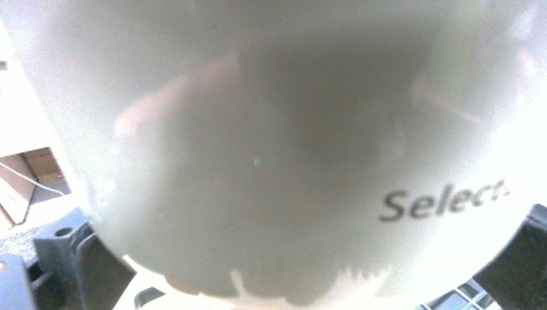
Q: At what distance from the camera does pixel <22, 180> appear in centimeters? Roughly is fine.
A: 137
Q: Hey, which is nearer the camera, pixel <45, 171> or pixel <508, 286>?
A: pixel <508, 286>
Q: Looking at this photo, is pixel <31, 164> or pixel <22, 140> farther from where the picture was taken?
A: pixel <31, 164>
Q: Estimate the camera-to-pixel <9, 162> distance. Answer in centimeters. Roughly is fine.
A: 130
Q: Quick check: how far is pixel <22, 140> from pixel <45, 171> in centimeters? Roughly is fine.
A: 46
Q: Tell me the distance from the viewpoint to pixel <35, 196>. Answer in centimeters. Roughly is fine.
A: 143
